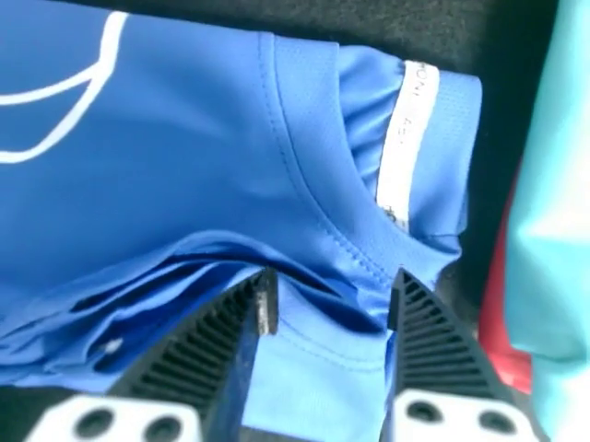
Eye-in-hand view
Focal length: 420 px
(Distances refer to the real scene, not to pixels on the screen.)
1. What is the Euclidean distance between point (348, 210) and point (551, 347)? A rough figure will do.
7 centimeters
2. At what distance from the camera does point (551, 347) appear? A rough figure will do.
11 centimeters
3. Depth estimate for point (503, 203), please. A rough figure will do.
16 centimeters
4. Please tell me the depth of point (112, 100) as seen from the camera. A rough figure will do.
15 centimeters
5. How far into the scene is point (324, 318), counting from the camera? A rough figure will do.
15 centimeters
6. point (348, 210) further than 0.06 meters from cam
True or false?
True
